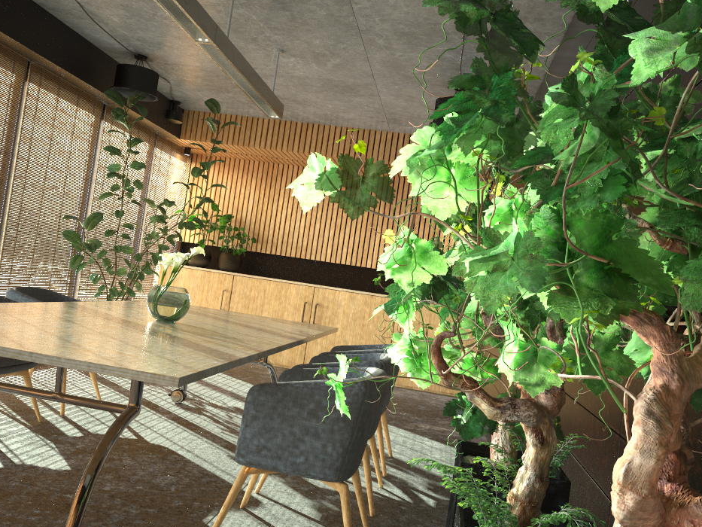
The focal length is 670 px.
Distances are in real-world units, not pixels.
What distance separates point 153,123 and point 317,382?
6.48 metres

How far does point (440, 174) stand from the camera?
35.7 inches

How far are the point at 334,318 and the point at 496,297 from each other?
9.03 meters

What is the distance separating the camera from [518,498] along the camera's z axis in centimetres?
149

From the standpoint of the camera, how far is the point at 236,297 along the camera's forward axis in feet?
32.4

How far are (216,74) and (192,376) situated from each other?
222 inches

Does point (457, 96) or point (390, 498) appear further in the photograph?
point (390, 498)

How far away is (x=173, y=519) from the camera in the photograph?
351cm

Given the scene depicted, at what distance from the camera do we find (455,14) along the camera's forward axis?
0.81 m

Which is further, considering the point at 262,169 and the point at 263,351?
the point at 262,169

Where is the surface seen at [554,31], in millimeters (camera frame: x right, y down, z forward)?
(1554, -1770, 5138)

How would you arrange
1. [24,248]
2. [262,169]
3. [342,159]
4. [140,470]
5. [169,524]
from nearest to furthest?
[342,159] → [169,524] → [140,470] → [24,248] → [262,169]

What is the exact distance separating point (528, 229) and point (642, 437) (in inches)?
11.0

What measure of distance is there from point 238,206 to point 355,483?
745 cm

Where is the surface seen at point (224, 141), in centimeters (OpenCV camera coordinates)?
(-180, -173, 946)

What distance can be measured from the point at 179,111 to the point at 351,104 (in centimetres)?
283

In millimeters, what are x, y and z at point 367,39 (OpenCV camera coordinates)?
(144, -1953, 5832)

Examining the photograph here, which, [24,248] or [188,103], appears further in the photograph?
[188,103]

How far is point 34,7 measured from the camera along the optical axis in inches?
238

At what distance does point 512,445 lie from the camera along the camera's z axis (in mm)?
2128

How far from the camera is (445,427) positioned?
710cm

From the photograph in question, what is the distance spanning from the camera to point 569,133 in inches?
28.0

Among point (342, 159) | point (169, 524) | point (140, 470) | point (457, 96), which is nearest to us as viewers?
point (342, 159)
